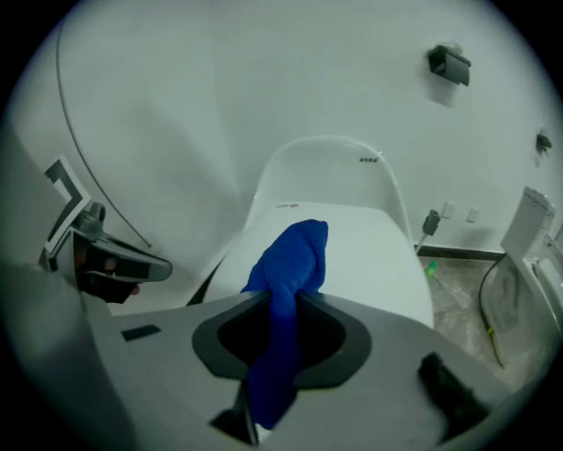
> Is the spot at pixel 322,306 further away from the camera than the spot at pixel 361,267? Write 1 for yes and 0 for no.
0
> With the spot at pixel 309,309 as zero, what's the depth of the spot at pixel 347,167, in mm?
248
> What distance separates the spot at pixel 240,107 from the spot at pixel 358,186, in mm?
686
> Depth to the spot at pixel 171,221, please. I need it in mm.
463
